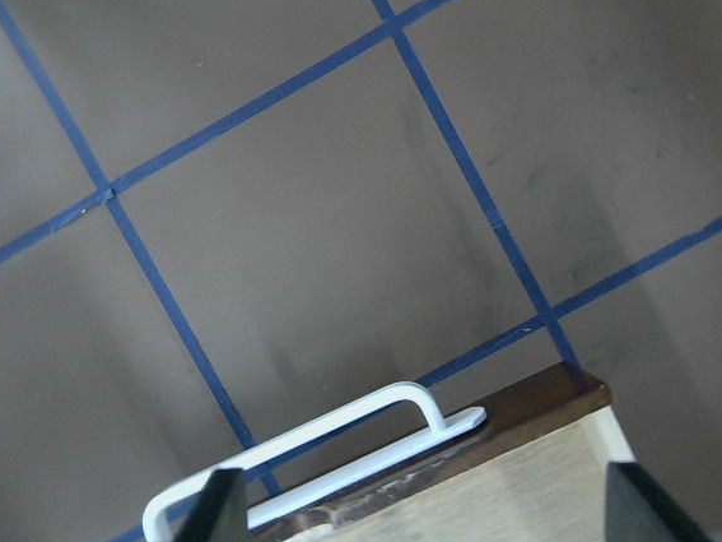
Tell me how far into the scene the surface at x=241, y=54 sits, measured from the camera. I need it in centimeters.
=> Estimated at 42.8 centimeters.
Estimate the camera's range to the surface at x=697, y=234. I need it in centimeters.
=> It's about 42.1 centimeters away.
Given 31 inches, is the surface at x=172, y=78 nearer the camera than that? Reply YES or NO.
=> YES
